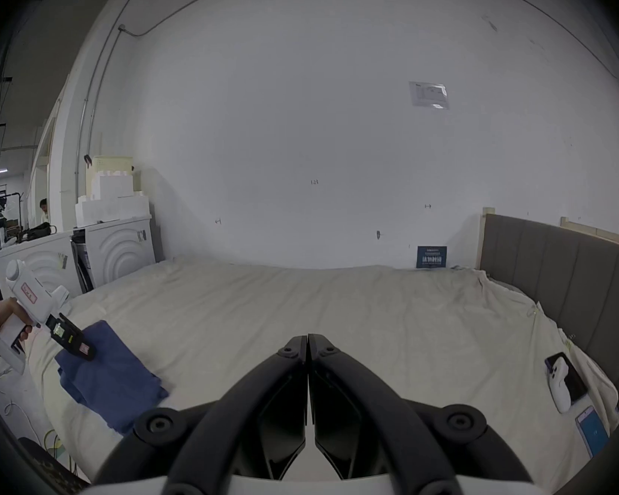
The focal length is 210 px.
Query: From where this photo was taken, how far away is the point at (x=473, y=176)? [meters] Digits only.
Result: 0.878
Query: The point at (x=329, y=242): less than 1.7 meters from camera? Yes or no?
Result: Yes
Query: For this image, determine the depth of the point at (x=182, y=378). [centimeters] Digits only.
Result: 35.6
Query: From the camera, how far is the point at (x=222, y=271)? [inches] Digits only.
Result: 42.1
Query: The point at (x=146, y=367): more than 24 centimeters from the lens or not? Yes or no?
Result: Yes
